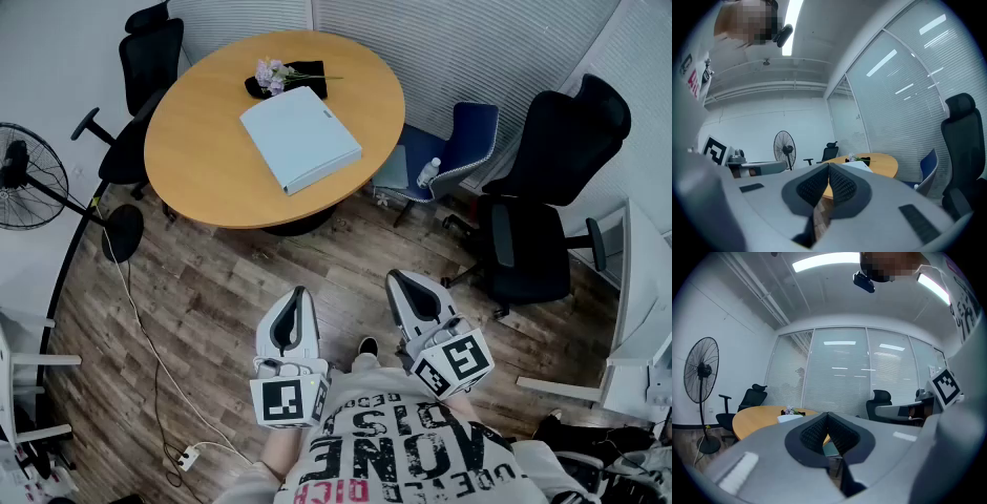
the surface at (785, 105) z distance from camera:
2.04 m
the folder at (859, 165) z distance from camera:
0.60 m
the surface at (801, 130) z distance from camera:
2.01 m
the surface at (894, 120) z distance from camera:
0.76 m
